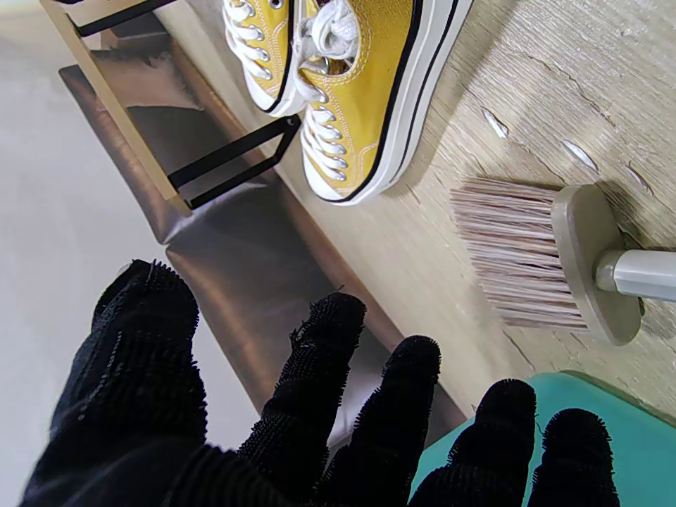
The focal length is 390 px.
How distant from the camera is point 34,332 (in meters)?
0.52

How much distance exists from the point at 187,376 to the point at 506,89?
0.17 m

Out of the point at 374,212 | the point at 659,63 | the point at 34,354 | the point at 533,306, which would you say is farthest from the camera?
the point at 34,354

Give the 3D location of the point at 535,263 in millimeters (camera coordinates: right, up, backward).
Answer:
(94, -5, -182)

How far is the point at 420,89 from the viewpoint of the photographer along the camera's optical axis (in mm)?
197

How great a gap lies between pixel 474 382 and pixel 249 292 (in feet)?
1.05

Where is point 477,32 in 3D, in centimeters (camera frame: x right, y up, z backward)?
(6.0, 9.5, -16.8)

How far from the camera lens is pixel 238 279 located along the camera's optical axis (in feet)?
1.80

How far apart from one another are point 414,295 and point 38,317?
0.51 meters

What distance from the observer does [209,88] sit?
2.392 ft

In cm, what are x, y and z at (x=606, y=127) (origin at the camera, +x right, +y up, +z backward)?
(9.9, 4.6, -14.1)

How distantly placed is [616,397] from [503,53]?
7.21 inches

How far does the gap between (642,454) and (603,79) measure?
16.5 centimetres

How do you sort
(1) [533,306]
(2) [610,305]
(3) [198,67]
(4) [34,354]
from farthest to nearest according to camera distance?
(3) [198,67] > (4) [34,354] > (1) [533,306] > (2) [610,305]

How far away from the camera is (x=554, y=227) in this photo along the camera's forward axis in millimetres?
152

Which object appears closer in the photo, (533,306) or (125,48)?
(533,306)

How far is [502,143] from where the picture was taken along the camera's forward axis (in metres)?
0.19

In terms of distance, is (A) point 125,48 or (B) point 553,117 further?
(A) point 125,48

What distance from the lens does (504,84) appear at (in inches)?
6.69

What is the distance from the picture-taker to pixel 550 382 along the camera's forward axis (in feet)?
0.74

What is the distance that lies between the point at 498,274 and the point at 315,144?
0.480 ft

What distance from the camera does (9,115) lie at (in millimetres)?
645

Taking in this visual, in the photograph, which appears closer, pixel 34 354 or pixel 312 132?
pixel 312 132
